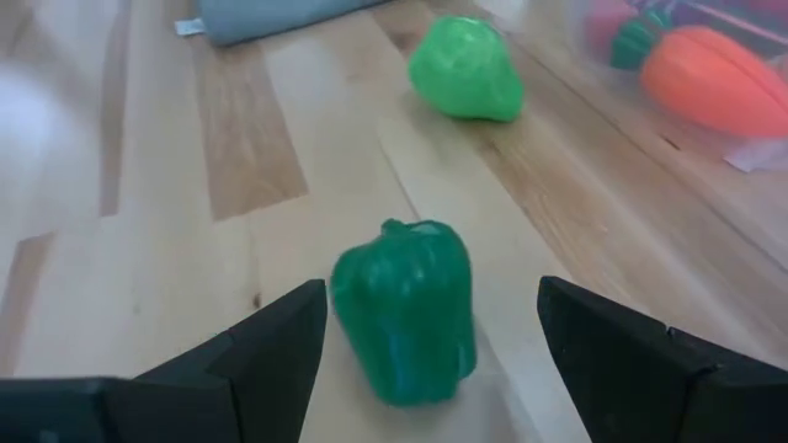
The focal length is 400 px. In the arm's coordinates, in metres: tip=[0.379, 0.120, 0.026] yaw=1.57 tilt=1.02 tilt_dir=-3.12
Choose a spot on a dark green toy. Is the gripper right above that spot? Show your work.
Dark green toy: at (400, 278)
Where the gripper would land: (433, 297)
Gap right in the picture ≈ -0.009 m
Gap up in the picture ≈ 0.004 m
Picture right, in the arm's axes = (cos(yaw), sin(yaw)) = (cos(1.57), sin(1.57)) = (0.001, 1.000)
Picture up, in the arm's axes = (-sin(yaw), cos(yaw)) = (-1.000, 0.001)
Move = gap right · picture right + gap up · picture up = -0.009 · (0.001, 1.000) + 0.004 · (-1.000, 0.001) = (-0.004, -0.009) m
Target = tip + move = (0.379, 0.120) + (-0.004, -0.009) = (0.375, 0.111) m
Length of the move = √((-0.004)² + (-0.009)²) = 0.010 m
Lined up (within 0.02 m)? 0.010 < 0.02, so yes
